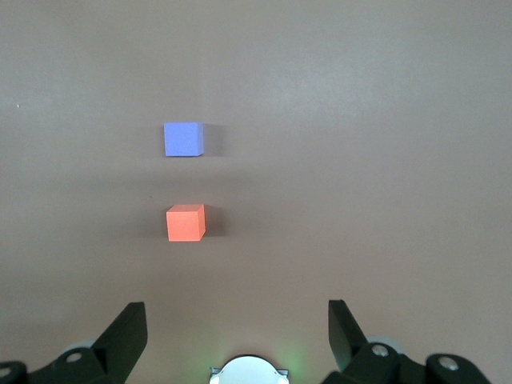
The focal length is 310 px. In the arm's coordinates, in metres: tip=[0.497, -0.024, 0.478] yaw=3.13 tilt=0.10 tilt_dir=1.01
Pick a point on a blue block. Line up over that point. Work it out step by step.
Blue block: at (182, 136)
Where the gripper would land: (262, 175)
Error right in the image ≈ -0.144 m
Error up in the image ≈ 0.081 m
Image right, in the arm's axes = (cos(yaw), sin(yaw)) = (cos(3.13), sin(3.13)) = (-1.000, 0.012)
Image up, in the arm's axes = (-sin(yaw), cos(yaw)) = (-0.012, -1.000)
Move = error right × image right + error up × image up = -0.144 × (-1.000, 0.012) + 0.081 × (-0.012, -1.000) = (0.143, -0.083) m
Goal = tip + move = (0.497, -0.024) + (0.143, -0.083) = (0.640, -0.107) m
Length of the move = √(0.143² + (-0.083)²) = 0.165 m
Already lined up (within 0.02 m)? 0.165 ≥ 0.02, so no
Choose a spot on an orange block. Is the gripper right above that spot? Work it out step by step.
Orange block: at (186, 218)
Where the gripper would land: (262, 175)
Error right in the image ≈ -0.146 m
Error up in the image ≈ -0.074 m
Image right, in the arm's axes = (cos(yaw), sin(yaw)) = (cos(3.13), sin(3.13)) = (-1.000, 0.012)
Image up, in the arm's axes = (-sin(yaw), cos(yaw)) = (-0.012, -1.000)
Move = error right × image right + error up × image up = -0.146 × (-1.000, 0.012) + (-0.074) × (-0.012, -1.000) = (0.147, 0.072) m
Goal = tip + move = (0.497, -0.024) + (0.147, 0.072) = (0.644, 0.048) m
Length of the move = √(0.147² + 0.072²) = 0.164 m
Lined up (within 0.02 m)? 0.164 ≥ 0.02, so no
